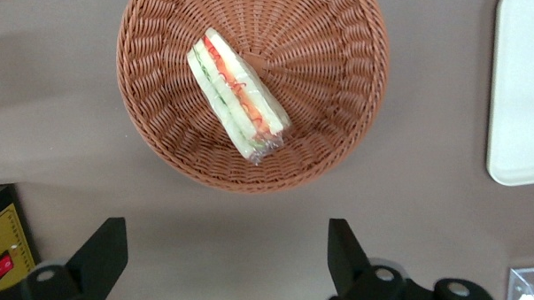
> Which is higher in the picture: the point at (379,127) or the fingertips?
The point at (379,127).
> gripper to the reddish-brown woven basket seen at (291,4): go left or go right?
Right.
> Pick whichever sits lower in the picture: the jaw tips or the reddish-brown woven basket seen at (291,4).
The jaw tips.
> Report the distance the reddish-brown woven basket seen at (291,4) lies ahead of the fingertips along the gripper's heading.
Around 0.247 metres.
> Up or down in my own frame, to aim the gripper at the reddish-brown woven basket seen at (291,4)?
Up.
